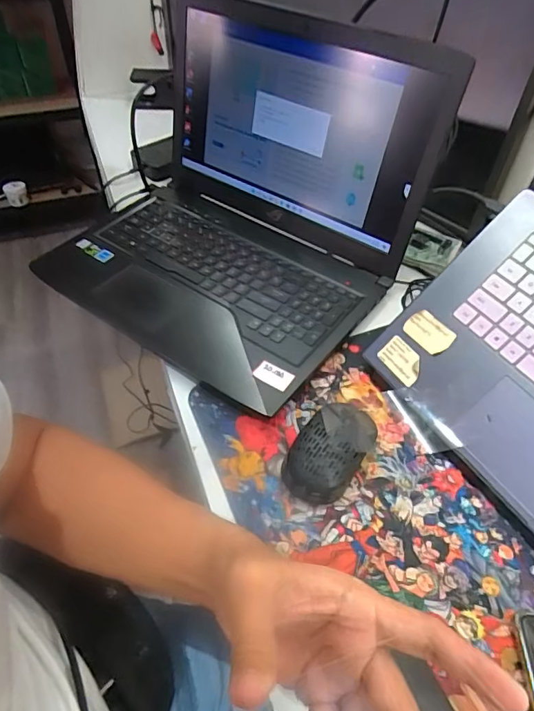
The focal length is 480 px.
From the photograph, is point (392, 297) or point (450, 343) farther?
point (392, 297)

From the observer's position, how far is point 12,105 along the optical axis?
1.812 m

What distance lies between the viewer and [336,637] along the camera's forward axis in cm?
26.6

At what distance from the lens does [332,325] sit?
54.8cm

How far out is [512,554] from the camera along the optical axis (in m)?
0.401

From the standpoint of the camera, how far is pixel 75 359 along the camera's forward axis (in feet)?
5.128

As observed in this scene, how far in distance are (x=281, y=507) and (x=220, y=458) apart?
2.90 inches

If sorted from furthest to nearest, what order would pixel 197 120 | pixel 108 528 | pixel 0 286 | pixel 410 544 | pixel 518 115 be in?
pixel 0 286, pixel 197 120, pixel 518 115, pixel 410 544, pixel 108 528

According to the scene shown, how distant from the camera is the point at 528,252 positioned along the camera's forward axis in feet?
1.499

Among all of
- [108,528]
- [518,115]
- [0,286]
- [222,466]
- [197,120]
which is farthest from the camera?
[0,286]

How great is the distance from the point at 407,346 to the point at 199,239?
319mm

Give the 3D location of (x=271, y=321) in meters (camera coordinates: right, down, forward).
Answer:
(0.006, -0.039, 0.546)

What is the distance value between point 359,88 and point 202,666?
642mm

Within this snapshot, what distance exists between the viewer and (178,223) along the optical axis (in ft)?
2.216

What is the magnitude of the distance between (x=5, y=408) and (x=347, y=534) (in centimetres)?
29.4

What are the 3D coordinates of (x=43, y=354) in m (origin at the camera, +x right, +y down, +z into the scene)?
(-0.731, -0.004, 1.587)

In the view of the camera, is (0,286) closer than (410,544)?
No

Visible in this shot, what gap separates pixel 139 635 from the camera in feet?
1.416

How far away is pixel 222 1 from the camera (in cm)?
65.0

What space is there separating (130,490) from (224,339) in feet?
0.701

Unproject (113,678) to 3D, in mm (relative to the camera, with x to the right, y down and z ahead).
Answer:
(-129, 272, 409)

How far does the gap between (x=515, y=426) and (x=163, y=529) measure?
310mm
